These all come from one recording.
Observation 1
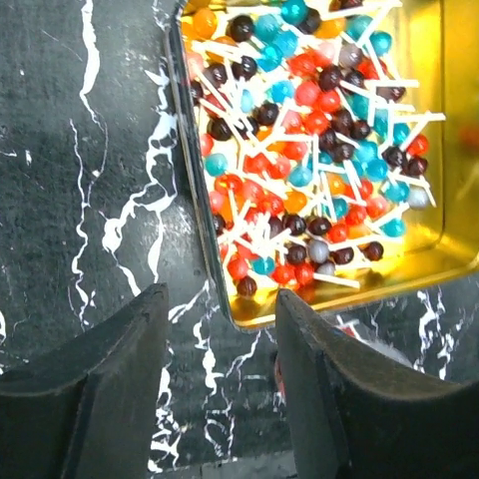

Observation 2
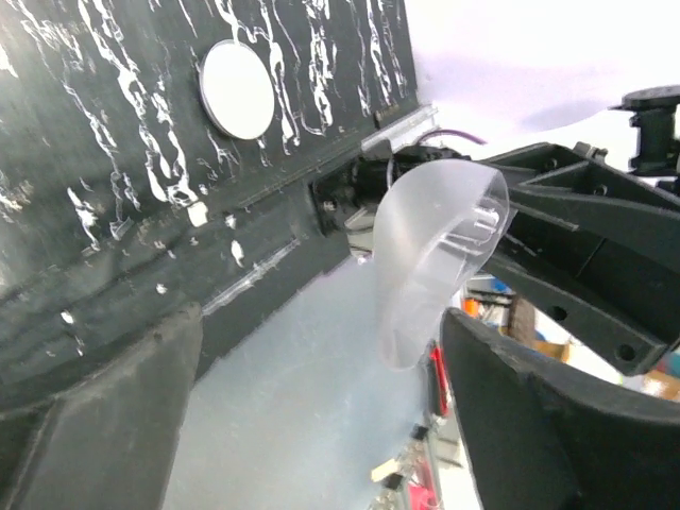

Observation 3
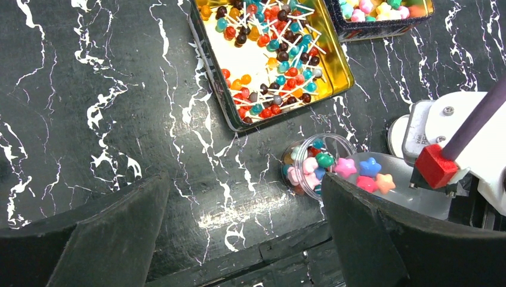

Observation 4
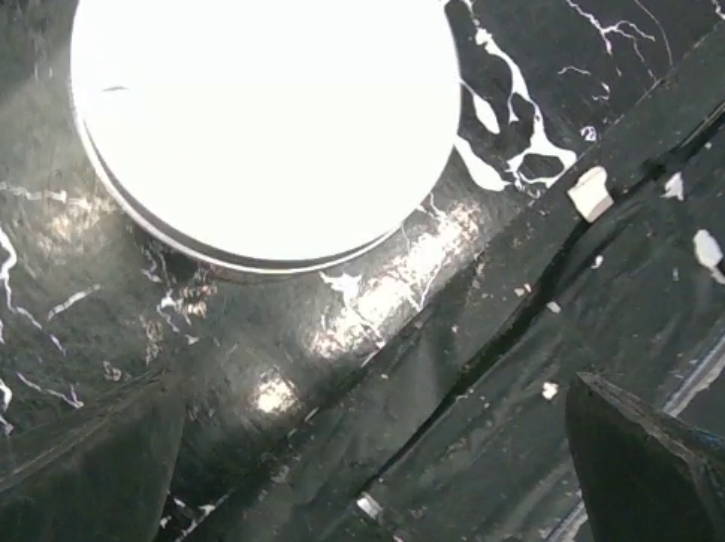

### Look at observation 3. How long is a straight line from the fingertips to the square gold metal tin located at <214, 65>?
about 0.192 m

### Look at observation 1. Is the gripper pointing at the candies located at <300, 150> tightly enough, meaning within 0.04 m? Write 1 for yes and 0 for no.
0

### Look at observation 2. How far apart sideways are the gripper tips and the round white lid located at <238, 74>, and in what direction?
left 0.080 m

